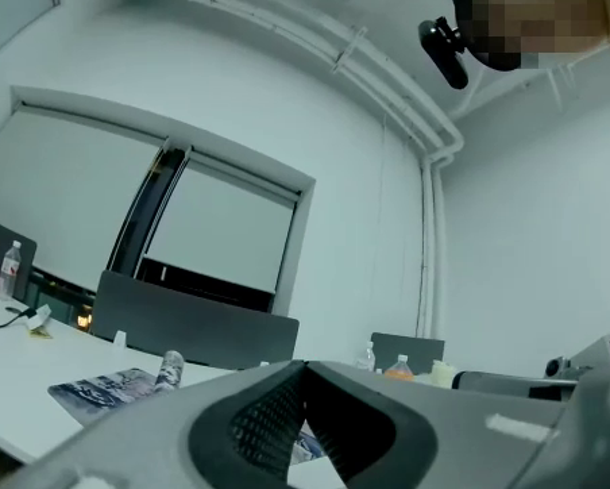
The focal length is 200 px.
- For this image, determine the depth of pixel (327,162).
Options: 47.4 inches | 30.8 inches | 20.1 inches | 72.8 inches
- 47.4 inches
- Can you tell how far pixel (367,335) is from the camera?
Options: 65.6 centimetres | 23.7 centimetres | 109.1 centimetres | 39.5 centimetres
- 109.1 centimetres
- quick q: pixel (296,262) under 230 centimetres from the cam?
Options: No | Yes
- Yes
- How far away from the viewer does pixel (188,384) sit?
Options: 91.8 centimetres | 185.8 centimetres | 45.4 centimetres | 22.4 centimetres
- 45.4 centimetres
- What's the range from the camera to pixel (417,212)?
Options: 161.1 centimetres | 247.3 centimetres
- 161.1 centimetres
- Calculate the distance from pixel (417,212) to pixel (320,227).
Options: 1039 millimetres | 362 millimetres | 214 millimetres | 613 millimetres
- 1039 millimetres
